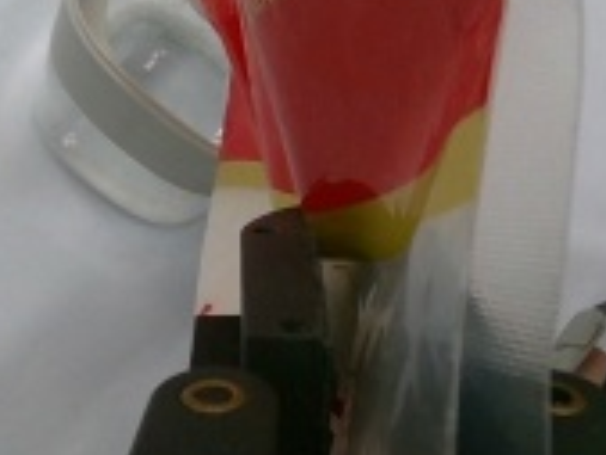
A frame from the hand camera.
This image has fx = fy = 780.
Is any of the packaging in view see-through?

Yes, part of the packaging is clear plastic.

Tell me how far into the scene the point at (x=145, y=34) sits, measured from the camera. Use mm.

288 millimeters

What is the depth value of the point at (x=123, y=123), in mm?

193 millimeters

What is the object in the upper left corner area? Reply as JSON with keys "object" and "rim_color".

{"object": "clear round-cornered container", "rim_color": "grey"}

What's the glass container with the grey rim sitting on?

a pale, whitish surface

